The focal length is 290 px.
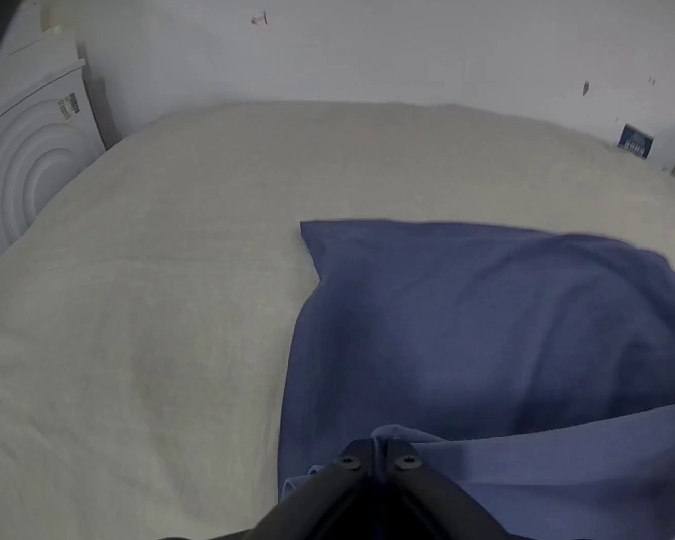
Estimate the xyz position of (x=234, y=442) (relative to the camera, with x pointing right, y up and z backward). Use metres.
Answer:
(-0.069, -0.105, -0.158)

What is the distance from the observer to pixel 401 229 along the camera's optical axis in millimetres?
286

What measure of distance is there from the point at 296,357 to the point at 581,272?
0.946 feet

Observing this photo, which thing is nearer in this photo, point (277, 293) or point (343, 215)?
point (277, 293)

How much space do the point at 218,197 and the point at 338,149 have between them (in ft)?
0.65

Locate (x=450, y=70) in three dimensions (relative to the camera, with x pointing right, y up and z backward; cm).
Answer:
(28.8, 57.8, -67.5)

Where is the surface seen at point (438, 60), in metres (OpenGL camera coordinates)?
(0.250, 0.597, -0.663)

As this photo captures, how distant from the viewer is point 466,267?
24.7cm

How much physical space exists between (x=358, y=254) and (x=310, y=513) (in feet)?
0.73

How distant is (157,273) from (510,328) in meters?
0.33

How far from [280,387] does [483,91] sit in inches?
35.98

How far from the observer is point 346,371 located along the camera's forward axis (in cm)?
18.5

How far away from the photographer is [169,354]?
0.20 m

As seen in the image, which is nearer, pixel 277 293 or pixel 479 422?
pixel 479 422

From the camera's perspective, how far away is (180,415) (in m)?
0.17

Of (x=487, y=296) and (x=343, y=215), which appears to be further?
(x=343, y=215)

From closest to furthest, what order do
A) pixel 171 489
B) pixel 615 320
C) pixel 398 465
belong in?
1. pixel 398 465
2. pixel 171 489
3. pixel 615 320

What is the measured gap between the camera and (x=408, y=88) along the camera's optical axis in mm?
736

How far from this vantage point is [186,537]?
11.4cm

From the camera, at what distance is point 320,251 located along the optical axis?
10.46 inches

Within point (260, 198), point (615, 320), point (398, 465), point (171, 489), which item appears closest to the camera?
point (398, 465)

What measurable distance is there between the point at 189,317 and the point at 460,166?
0.40 meters

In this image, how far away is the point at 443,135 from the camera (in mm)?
506
